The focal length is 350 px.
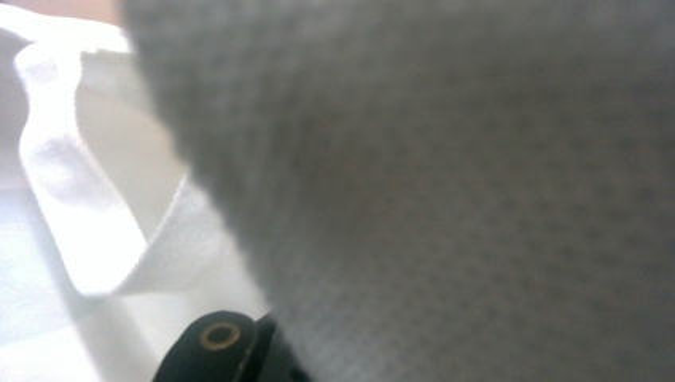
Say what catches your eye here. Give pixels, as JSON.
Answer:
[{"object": "white strap", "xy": [86, 215]}]

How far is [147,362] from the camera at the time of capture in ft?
0.749

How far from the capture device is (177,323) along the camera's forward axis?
239 mm
